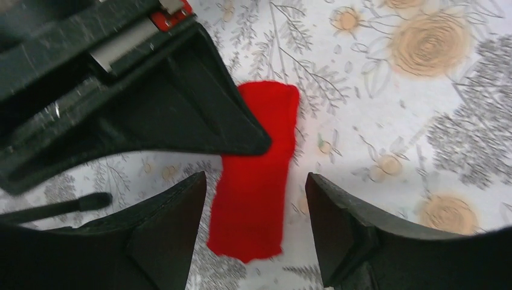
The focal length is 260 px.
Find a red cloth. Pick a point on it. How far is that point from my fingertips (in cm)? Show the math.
Where the fingertips would meet: pixel (253, 180), depth ≈ 14.9 cm
Red cloth: pixel (247, 206), depth ≈ 16.2 cm
Forward = object depth − fingertip depth = 16.2 − 14.9 = 1.3 cm
Right of the fingertips ≈ -0.4 cm
Down from the fingertips ≈ 1.8 cm
Total distance = √(forward² + right² + down²) = √(1.3² + (-0.4)² + 1.8²) = 2.3 cm
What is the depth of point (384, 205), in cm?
16.3
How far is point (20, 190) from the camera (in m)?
0.09
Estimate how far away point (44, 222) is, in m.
0.32
